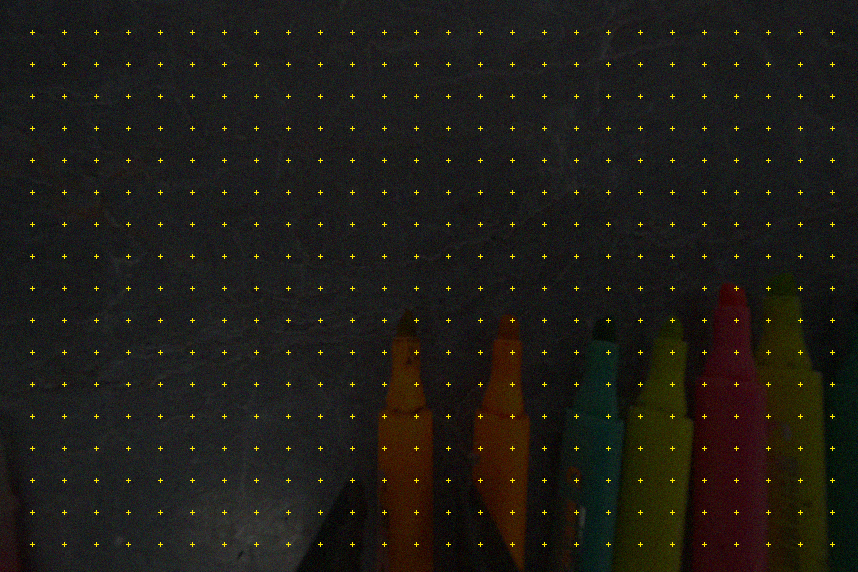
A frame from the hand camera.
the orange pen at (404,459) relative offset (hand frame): Right 1 millimetre / up 11 millimetres / forward 3 millimetres.
